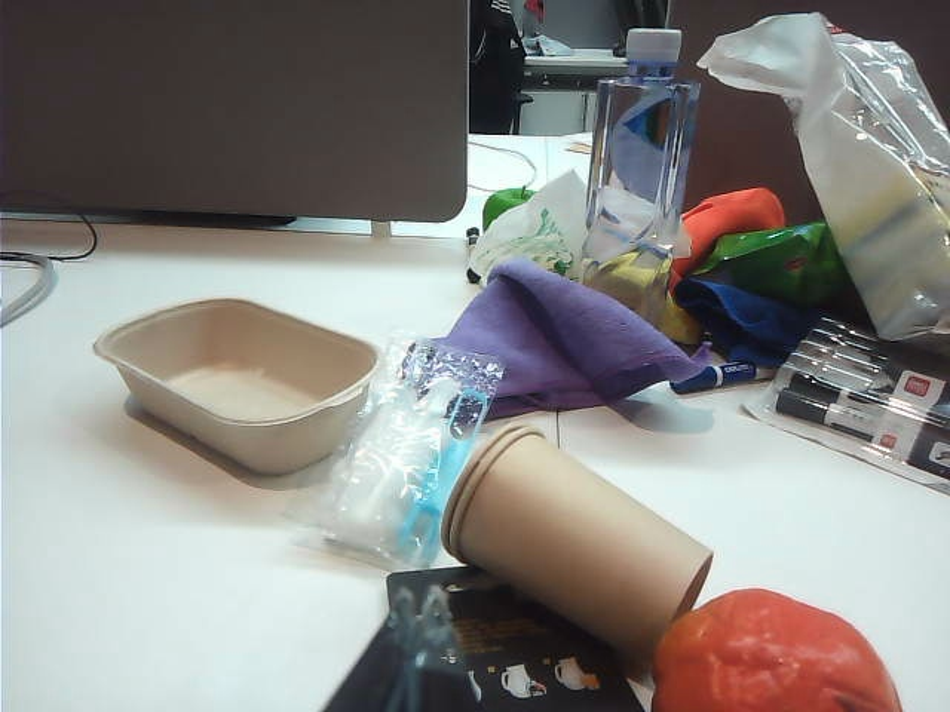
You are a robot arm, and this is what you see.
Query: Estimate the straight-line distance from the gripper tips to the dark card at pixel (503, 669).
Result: approx. 19.8 centimetres
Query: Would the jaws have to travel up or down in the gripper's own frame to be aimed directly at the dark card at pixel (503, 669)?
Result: down
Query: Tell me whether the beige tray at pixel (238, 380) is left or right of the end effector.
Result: left
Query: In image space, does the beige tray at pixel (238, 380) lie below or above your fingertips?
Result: above
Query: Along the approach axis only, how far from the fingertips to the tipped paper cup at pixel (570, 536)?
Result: approx. 13.9 centimetres
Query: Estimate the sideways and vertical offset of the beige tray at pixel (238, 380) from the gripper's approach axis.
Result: left: 17.3 centimetres and down: 17.0 centimetres
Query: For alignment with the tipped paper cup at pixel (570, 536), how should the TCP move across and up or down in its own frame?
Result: right: 4.1 centimetres and down: 11.5 centimetres
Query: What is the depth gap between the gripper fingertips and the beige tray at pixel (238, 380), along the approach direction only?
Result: approx. 35.0 centimetres
